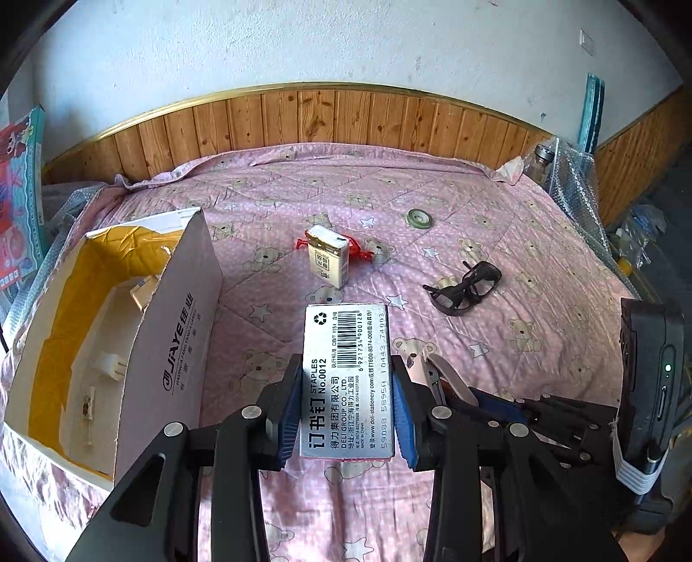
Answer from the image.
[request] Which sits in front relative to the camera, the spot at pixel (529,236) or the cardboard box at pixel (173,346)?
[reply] The cardboard box at pixel (173,346), it seems.
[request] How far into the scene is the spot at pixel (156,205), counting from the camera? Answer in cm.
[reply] Maybe 48 centimeters.
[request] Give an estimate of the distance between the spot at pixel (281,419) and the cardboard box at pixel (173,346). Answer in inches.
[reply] Close to 7 inches.
